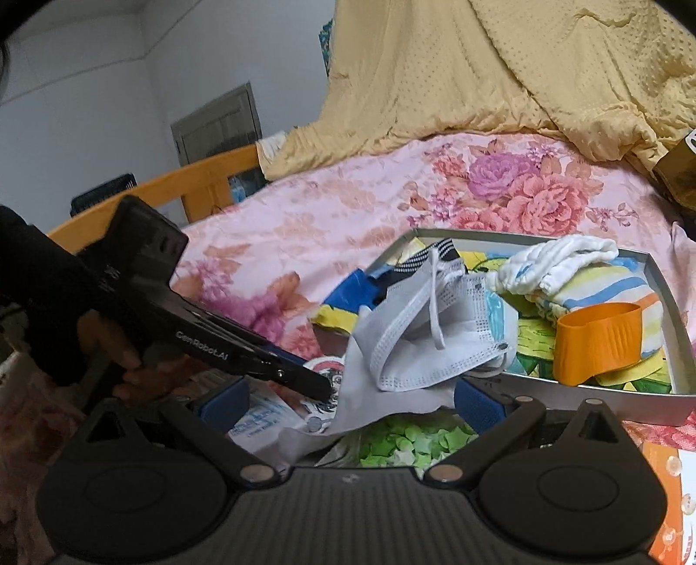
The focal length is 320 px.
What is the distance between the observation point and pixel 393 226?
0.48 metres

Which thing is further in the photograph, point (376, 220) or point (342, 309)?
point (376, 220)

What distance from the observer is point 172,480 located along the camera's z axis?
0.158 feet

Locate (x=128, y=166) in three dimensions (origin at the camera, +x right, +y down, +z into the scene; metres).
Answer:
(-1.585, -0.968, 1.739)

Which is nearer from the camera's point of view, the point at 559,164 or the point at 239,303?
the point at 239,303

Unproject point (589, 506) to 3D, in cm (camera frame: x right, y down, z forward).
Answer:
(4.2, 3.6, 3.7)

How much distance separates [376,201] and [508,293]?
306 millimetres

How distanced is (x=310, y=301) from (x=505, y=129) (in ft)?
1.69

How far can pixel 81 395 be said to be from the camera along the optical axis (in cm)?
17.1

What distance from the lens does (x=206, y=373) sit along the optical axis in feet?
0.84

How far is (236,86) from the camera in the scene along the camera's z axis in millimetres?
1323

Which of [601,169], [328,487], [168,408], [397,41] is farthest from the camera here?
[397,41]

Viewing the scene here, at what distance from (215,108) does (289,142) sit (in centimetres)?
121.6

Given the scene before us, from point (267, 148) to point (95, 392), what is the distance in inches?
26.53

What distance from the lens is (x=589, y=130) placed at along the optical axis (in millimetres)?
369

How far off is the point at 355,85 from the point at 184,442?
1.06 m

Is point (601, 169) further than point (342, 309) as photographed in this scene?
Yes

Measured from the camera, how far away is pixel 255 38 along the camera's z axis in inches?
43.50

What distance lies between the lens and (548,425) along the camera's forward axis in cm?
7.2

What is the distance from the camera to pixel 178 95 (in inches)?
62.17

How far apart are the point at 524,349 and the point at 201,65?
2074mm

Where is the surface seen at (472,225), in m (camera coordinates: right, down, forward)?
(0.191, -0.122, 0.476)

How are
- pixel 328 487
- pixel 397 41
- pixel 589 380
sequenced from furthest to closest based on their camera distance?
pixel 397 41 > pixel 589 380 > pixel 328 487
